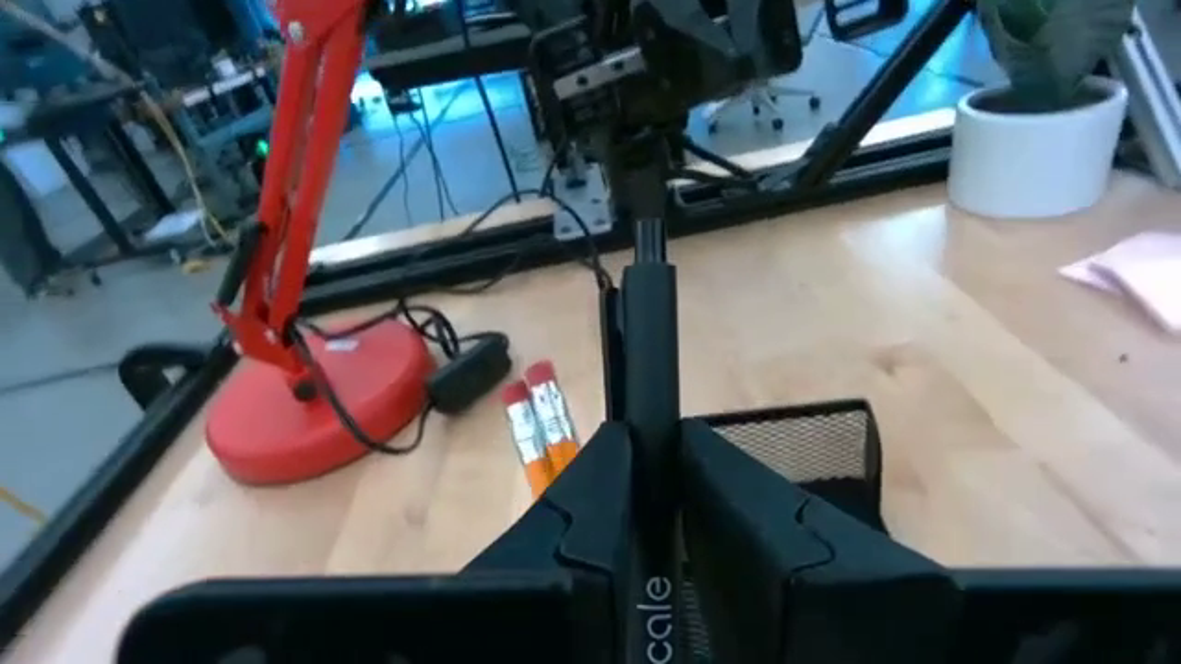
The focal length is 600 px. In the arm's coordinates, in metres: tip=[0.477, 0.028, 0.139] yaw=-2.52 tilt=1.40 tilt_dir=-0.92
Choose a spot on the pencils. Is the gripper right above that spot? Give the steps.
Pencils: at (530, 428)
Where the gripper would land: (650, 442)
Error right in the image ≈ -0.029 m
Error up in the image ≈ 0.025 m
Image right, in the arm's axes = (cos(yaw), sin(yaw)) = (cos(-2.52), sin(-2.52)) = (-0.813, -0.582)
Image up, in the arm's axes = (-sin(yaw), cos(yaw)) = (0.582, -0.813)
Move = error right * image right + error up * image up = -0.029 * (-0.813, -0.582) + 0.025 * (0.582, -0.813) = (0.038, -0.003) m
Target = tip + move = (0.477, 0.028) + (0.038, -0.003) = (0.515, 0.025) m
Length of the move = sqrt(0.038^2 + (-0.003)^2) = 0.038 m
Lined up (within 0.02 m)? 0.038 >= 0.02, so no
